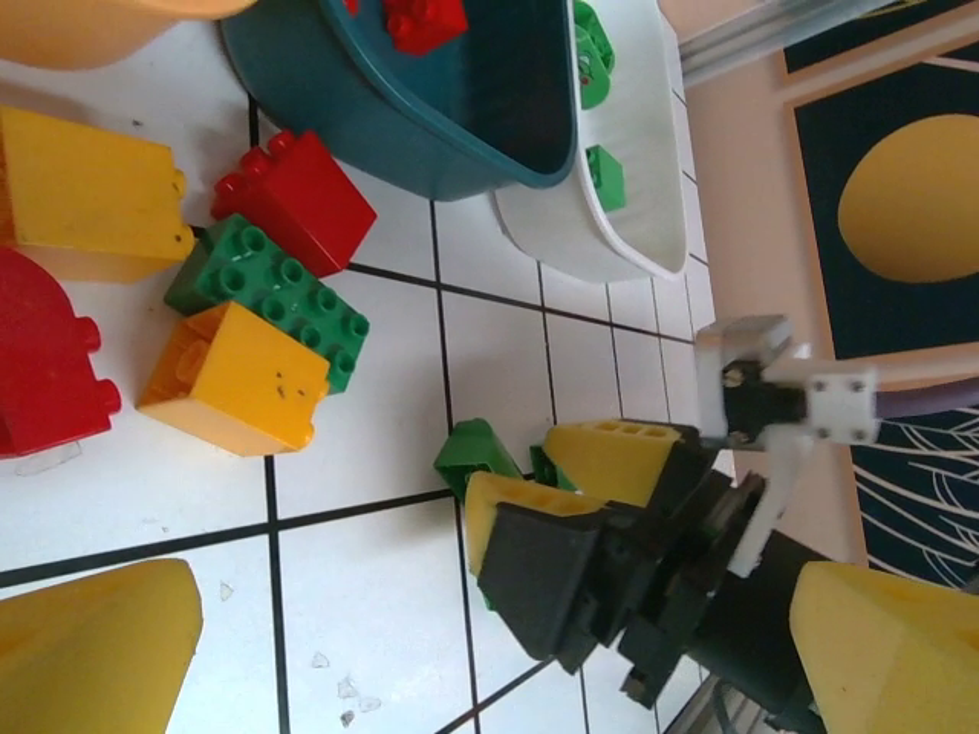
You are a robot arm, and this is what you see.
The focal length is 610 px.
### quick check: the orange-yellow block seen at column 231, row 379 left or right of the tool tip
left

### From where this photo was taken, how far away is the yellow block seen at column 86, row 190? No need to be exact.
15 centimeters

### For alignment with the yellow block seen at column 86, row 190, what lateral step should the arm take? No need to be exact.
10 centimeters to the left

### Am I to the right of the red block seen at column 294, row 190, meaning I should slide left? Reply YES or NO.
YES

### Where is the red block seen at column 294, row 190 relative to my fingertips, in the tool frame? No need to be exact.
6 centimeters to the left, then 4 centimeters up, then 13 centimeters forward

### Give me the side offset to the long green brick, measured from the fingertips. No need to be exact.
7 centimeters to the left

